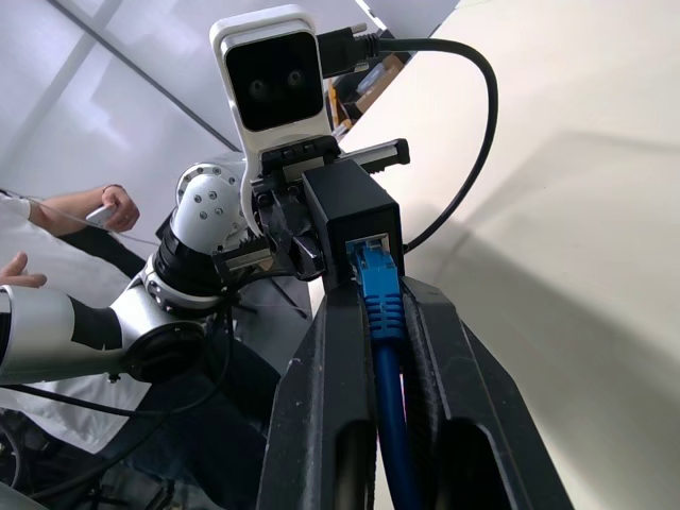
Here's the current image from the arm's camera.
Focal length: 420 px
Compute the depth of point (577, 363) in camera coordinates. Point (577, 363) appears at a camera distance of 197 mm.
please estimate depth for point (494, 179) The distance from the camera to point (494, 179) is 325 mm.
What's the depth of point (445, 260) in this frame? Along the camera's viewing axis, point (445, 260) is 311 mm out.
